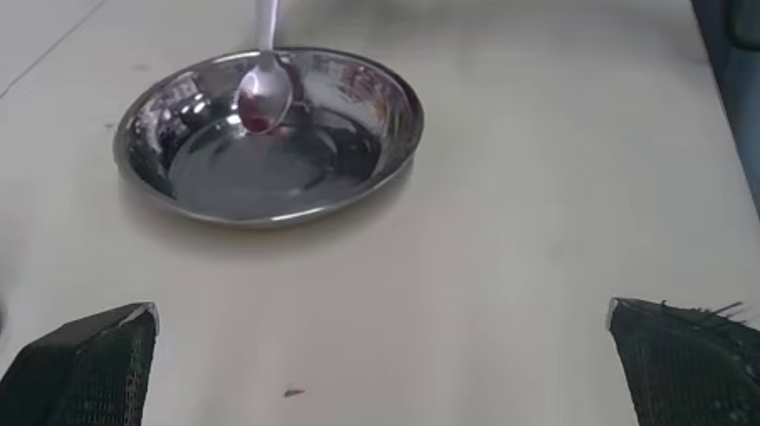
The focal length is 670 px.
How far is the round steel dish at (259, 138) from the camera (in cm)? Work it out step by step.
Physical span ≈ 13.6 cm
Opposite edges: (116, 138), (420, 138)
Span in pixels = 420 − 116 = 304 px
Depth = focal length × physical span ÷ span in pixels = 670 × 13.6 ÷ 304 = 30.0 cm
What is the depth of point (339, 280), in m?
0.258
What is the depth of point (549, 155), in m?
0.306
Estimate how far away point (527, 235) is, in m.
0.269
